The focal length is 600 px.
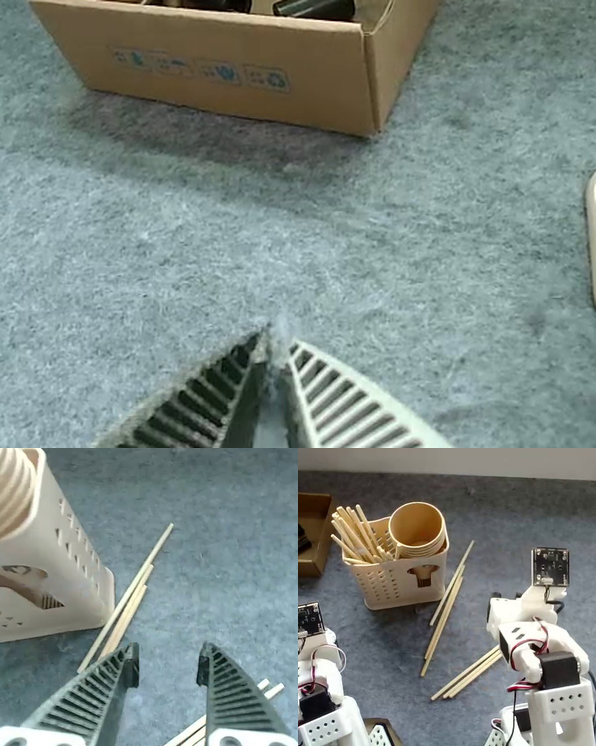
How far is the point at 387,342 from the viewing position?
0.190 m

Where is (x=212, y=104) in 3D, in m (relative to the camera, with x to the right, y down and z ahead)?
(-0.037, -0.052, 0.262)

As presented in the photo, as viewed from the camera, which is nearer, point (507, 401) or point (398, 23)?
point (507, 401)

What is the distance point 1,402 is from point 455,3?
0.809ft

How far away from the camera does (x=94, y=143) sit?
0.271 m

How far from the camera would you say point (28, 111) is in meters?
0.293

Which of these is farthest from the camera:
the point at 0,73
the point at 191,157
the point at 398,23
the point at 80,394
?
the point at 0,73

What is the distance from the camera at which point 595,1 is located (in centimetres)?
26.0

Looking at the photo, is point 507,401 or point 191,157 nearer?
point 507,401

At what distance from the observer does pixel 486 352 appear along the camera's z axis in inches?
7.15

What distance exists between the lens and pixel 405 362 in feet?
0.605

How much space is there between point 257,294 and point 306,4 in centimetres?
13.6

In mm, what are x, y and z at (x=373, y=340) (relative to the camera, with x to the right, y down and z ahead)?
(24, 37, 191)

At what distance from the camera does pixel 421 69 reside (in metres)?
0.257

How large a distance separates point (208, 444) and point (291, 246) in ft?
0.408

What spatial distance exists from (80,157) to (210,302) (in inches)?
4.06

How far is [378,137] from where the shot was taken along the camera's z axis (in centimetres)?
24.0

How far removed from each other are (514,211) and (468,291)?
36 millimetres

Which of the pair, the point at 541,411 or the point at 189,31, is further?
the point at 189,31

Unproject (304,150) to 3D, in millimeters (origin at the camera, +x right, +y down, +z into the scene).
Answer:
(3, -29, 244)

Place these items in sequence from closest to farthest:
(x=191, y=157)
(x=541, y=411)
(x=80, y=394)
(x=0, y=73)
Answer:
(x=541, y=411)
(x=80, y=394)
(x=191, y=157)
(x=0, y=73)

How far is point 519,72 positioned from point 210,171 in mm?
131

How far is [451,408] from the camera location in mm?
174
